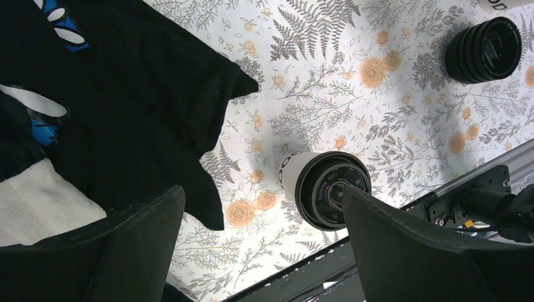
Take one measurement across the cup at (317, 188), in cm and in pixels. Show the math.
Actual span ≈ 7.9 cm
Opposite edges: (300, 212), (344, 153)
Apparent span = sqrt((344 - 300)^2 + (212 - 153)^2) = 74 px
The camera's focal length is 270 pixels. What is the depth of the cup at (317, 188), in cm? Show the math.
Depth = focal length * actual span / apparent span = 270 * 7.9 / 74 = 28.8 cm
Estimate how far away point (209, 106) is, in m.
0.308
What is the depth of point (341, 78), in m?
0.401
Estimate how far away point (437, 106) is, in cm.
46.1
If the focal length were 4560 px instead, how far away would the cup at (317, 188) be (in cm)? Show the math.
Depth = focal length * actual span / apparent span = 4560 * 7.9 / 74 = 486.8 cm
